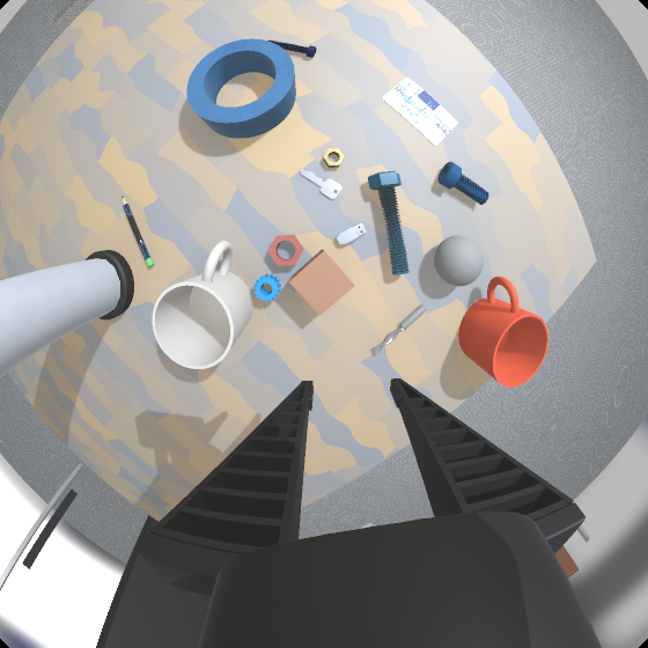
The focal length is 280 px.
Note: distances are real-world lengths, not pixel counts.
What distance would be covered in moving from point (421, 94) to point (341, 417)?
432mm

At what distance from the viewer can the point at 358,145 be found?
26.7 centimetres

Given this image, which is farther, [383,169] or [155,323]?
[383,169]

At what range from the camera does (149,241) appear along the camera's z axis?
28.3cm

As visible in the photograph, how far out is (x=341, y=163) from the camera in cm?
27.3

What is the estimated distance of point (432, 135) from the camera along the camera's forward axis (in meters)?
0.263

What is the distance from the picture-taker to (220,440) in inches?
14.57

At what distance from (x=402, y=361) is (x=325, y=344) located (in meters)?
0.101

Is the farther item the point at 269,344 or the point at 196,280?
the point at 269,344

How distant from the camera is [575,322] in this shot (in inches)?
53.51

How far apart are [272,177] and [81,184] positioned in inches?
10.97

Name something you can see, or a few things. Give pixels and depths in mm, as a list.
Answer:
- gear (264,291): 302 mm
- block (321,282): 266 mm
- plug (351,234): 288 mm
- bolt (391,218): 273 mm
- mug (201,316): 311 mm
- ball (458,260): 258 mm

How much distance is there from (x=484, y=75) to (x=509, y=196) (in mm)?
183

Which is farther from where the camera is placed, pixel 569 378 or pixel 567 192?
pixel 569 378

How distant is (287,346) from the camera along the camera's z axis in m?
0.332

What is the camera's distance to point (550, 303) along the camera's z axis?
1.101 feet

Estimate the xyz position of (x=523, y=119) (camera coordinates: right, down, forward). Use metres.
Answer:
(0.284, -0.291, 0.252)

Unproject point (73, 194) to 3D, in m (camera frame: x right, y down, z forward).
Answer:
(-0.349, -0.180, 0.251)
